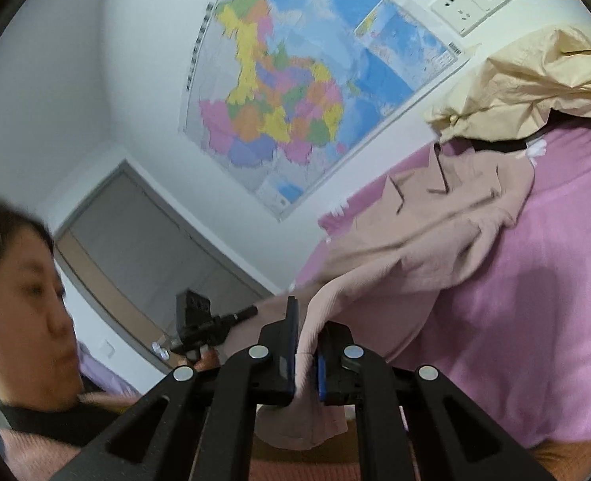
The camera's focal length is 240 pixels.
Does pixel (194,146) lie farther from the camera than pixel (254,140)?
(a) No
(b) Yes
b
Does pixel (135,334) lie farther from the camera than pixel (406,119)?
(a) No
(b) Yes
b
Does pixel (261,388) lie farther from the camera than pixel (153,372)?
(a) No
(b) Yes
a
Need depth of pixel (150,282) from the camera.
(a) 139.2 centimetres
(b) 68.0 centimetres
a
